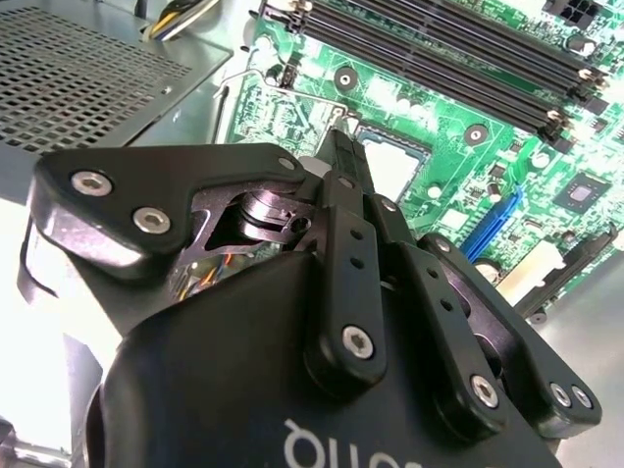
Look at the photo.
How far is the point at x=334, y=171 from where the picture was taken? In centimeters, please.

13.3 centimeters

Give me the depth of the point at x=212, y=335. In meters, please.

0.065 meters

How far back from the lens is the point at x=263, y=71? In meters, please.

0.199 meters

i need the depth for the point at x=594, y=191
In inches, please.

8.5 inches

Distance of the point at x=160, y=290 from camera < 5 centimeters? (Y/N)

N

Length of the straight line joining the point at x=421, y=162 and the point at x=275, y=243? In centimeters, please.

11.8 centimeters

